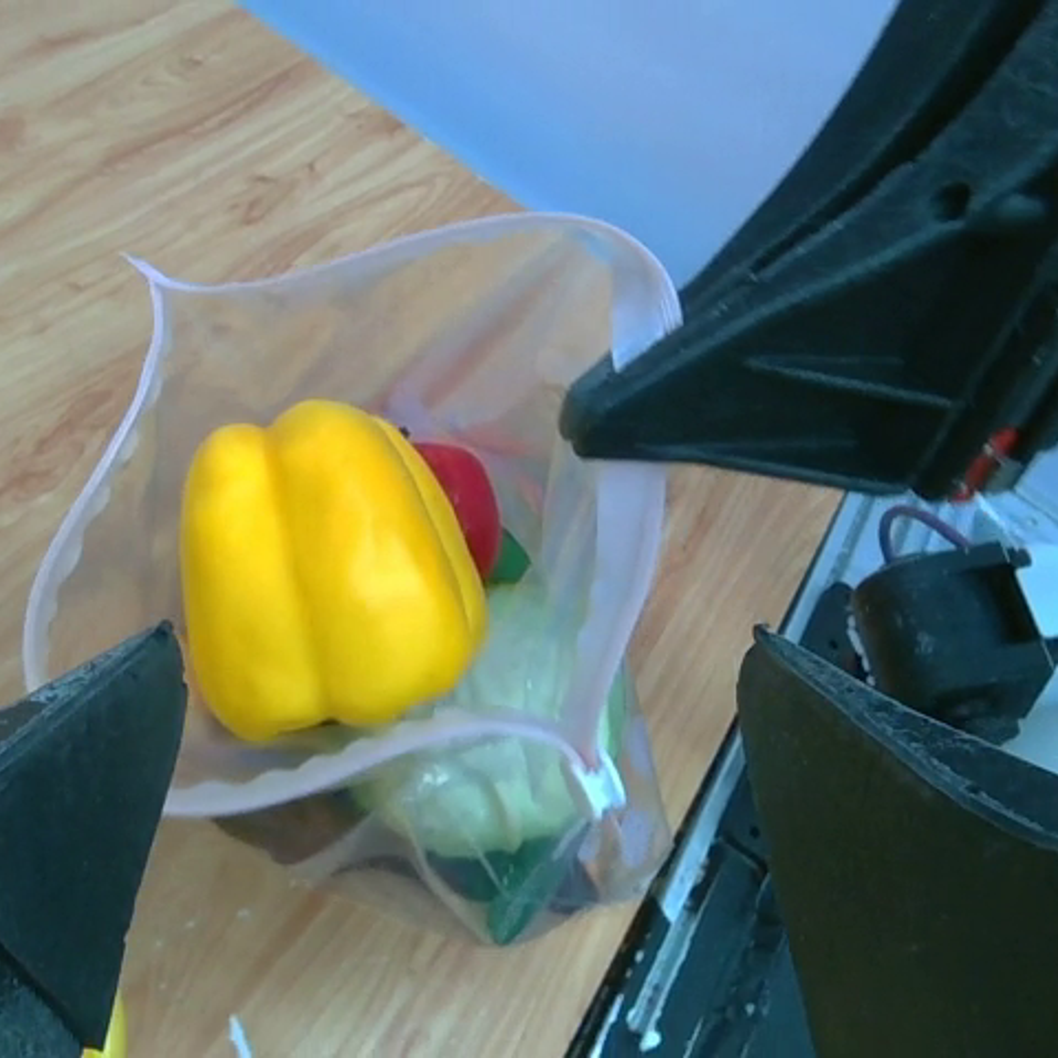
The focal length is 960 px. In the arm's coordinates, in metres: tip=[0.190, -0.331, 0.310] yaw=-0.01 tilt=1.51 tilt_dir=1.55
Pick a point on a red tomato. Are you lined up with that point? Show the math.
Red tomato: pixel (468, 497)
Going straight down, the gripper lands at: (256, 990)
Error right in the picture ~ 0.015 m
Error up in the picture ~ 0.071 m
Picture right, in the arm's axes = (cos(yaw), sin(yaw)) = (cos(-0.01), sin(-0.01)) = (1.000, -0.010)
Picture up, in the arm's axes = (-sin(yaw), cos(yaw)) = (0.010, 1.000)
Move = error right * picture right + error up * picture up = 0.015 * (1.000, -0.010) + 0.071 * (0.010, 1.000) = (0.016, 0.071) m
New position = tip + move = (0.190, -0.331) + (0.016, 0.071) = (0.206, -0.260) m
Distance to move = sqrt(0.016**2 + 0.071**2) = 0.073 m
Lined up (within 0.02 m)? 0.073 >= 0.02, so no
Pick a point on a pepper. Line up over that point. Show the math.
Pepper: pixel (325, 563)
Going straight down, the gripper lands at: (256, 990)
Error right in the picture ~ -0.017 m (measured parallel to the ground, though from here the point appears right of the landing spot)
Error up in the picture ~ 0.051 m
Picture right, in the arm's axes = (cos(yaw), sin(yaw)) = (cos(-0.01), sin(-0.01)) = (1.000, -0.010)
Picture up, in the arm's axes = (-sin(yaw), cos(yaw)) = (0.010, 1.000)
Move = error right * picture right + error up * picture up = -0.017 * (1.000, -0.010) + 0.051 * (0.010, 1.000) = (-0.016, 0.051) m
New position = tip + move = (0.190, -0.331) + (-0.016, 0.051) = (0.174, -0.280) m
Distance to move = sqrt((-0.016)**2 + 0.051**2) = 0.053 m
Lined up to begin with (within 0.02 m)? 0.053 >= 0.02, so no
